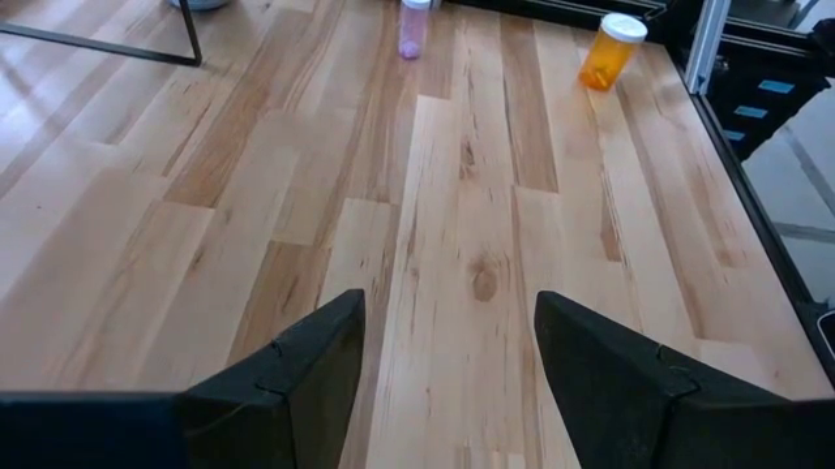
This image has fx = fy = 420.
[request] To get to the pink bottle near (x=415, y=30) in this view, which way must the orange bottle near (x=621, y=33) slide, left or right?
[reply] left
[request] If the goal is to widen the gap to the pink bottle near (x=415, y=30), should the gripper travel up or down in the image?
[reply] down
